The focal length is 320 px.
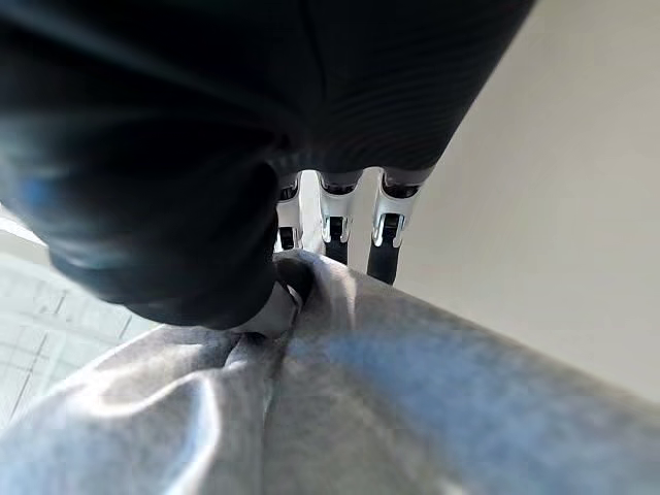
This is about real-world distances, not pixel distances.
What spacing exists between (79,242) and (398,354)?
8.0 centimetres

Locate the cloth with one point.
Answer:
[413, 413]

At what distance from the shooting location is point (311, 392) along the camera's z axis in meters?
0.09

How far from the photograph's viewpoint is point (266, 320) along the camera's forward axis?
0.10m

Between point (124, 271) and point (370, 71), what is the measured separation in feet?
0.21

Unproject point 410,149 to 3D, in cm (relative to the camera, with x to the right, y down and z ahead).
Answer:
(2.6, -3.1, 8.7)

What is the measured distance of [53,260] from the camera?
7.0cm

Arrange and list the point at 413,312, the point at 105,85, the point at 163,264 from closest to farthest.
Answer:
the point at 105,85 < the point at 163,264 < the point at 413,312

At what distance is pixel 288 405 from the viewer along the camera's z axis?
8.9 cm

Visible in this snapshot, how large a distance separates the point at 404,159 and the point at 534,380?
6.4 centimetres

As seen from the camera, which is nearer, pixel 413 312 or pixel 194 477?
pixel 194 477

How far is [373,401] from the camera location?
0.288ft

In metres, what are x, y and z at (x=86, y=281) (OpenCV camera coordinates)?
(-0.051, 0.004, 0.073)

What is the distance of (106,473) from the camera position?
0.07m

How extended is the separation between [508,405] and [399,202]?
8.2 cm

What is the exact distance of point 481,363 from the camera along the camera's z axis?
8.1 centimetres

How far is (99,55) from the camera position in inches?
1.74
